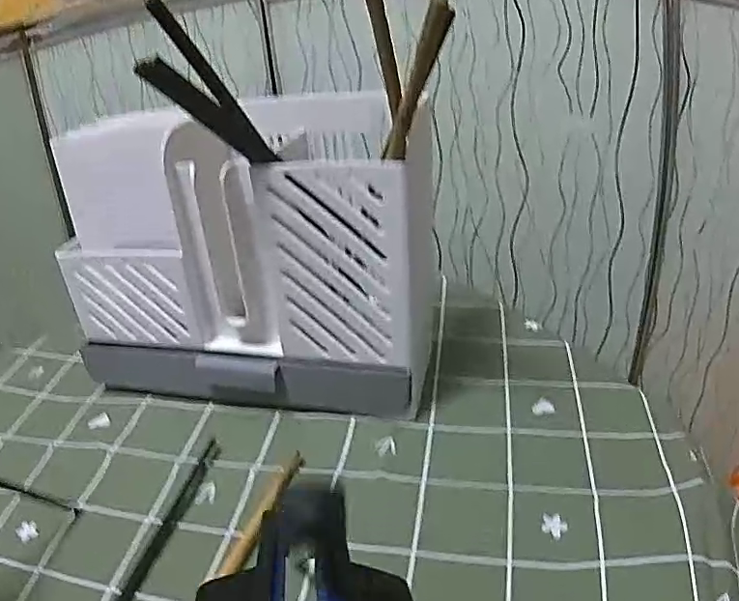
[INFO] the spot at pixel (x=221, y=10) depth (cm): 66.3
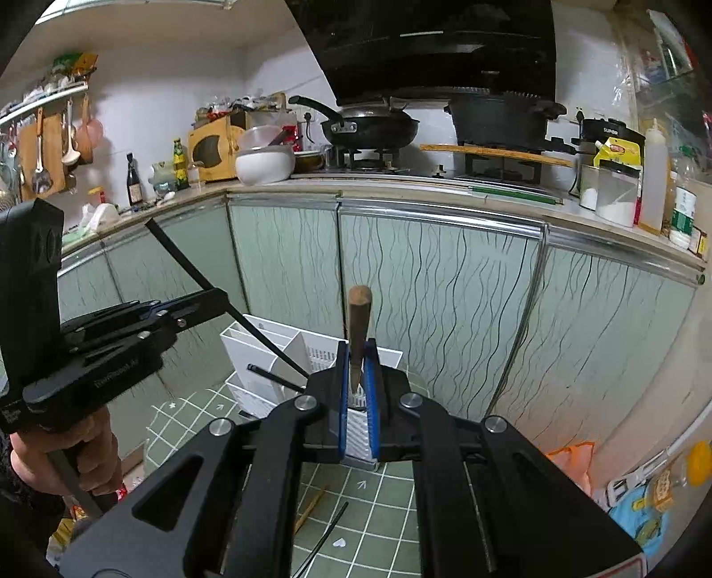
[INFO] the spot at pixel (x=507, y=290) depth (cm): 48.5
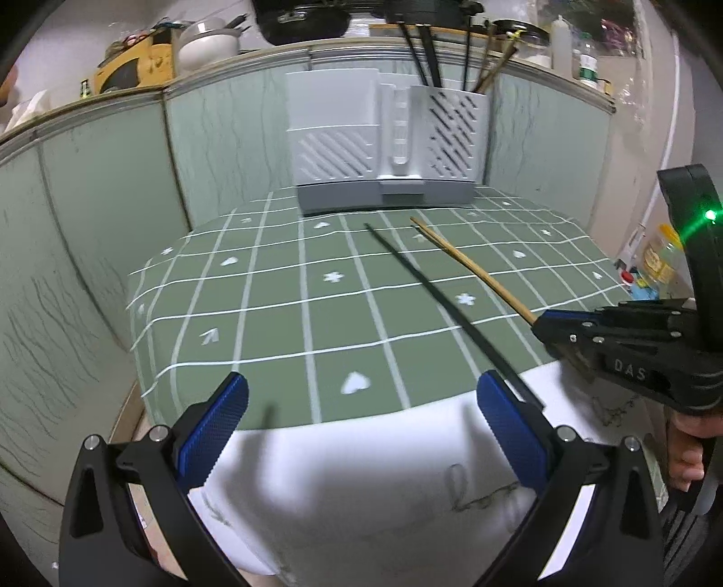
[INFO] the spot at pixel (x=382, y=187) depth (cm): 31.5
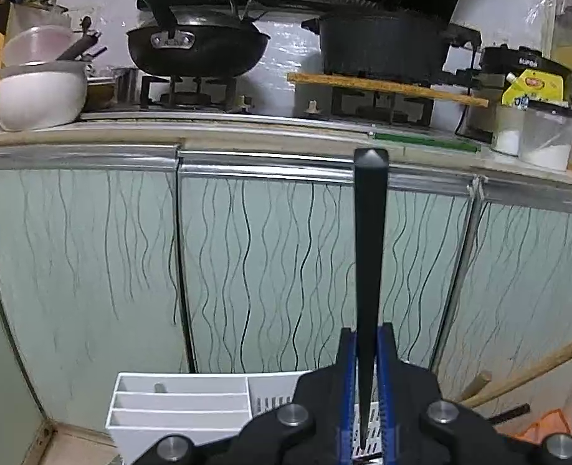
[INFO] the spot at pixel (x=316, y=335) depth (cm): 64.0
